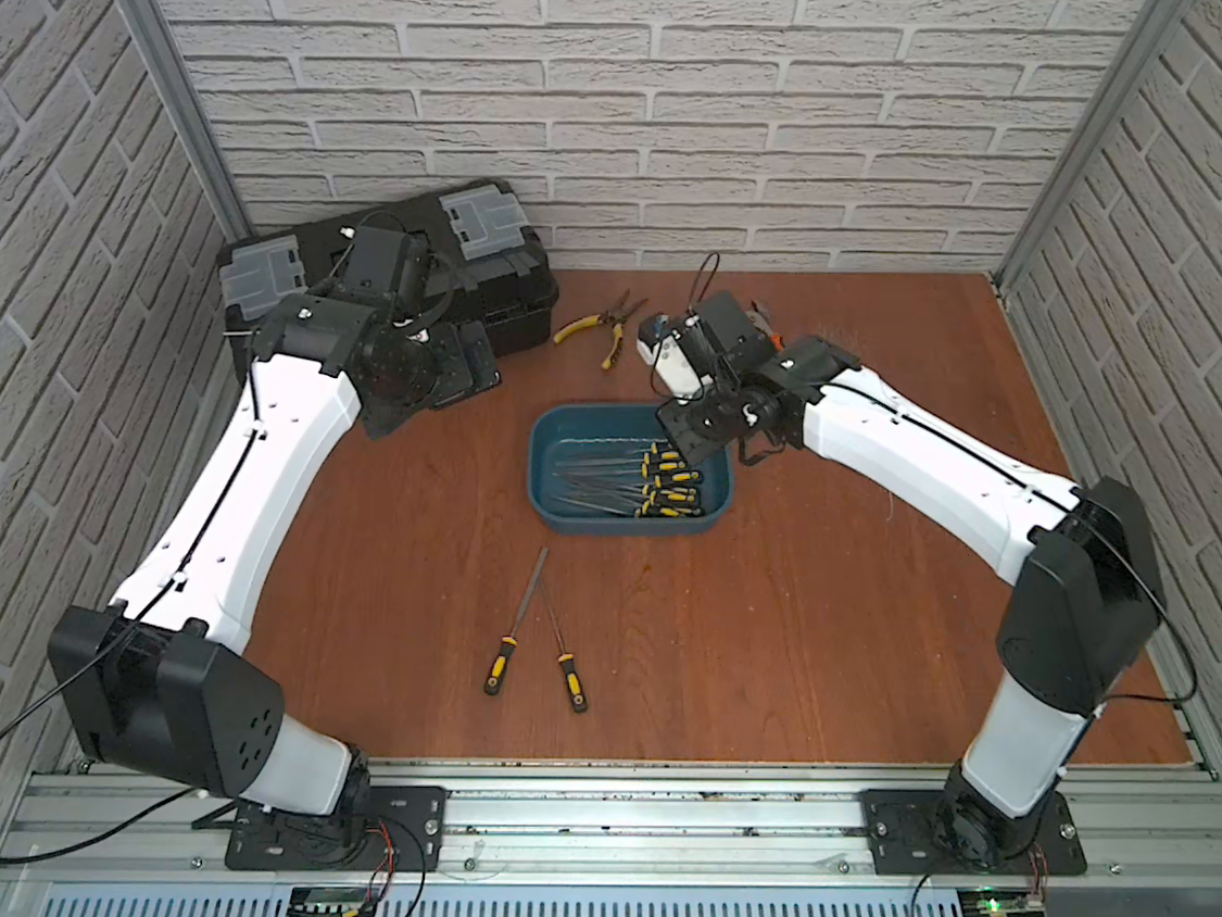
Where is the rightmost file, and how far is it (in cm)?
(659, 486), 98.1 cm
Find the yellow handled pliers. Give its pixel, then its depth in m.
(617, 313), 1.169 m
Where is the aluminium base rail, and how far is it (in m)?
(567, 857), 0.744 m
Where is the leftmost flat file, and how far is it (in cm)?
(496, 674), 83.8 cm
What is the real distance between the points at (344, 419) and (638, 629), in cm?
49.6
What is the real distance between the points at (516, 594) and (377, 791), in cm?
23.7
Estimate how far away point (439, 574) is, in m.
0.924
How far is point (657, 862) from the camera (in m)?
0.745
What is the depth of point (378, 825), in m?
0.751
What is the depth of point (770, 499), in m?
0.995
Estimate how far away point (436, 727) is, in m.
0.820
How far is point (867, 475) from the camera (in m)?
0.582
